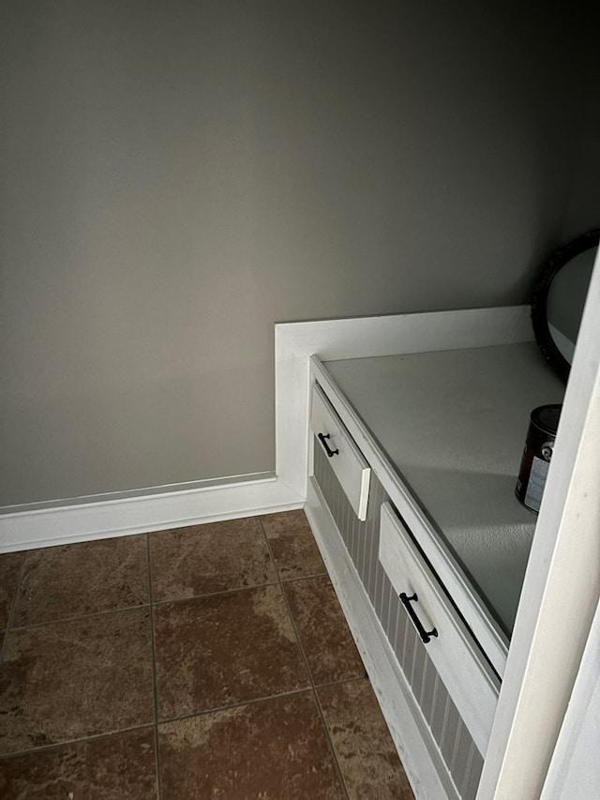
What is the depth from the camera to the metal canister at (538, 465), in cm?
113.2
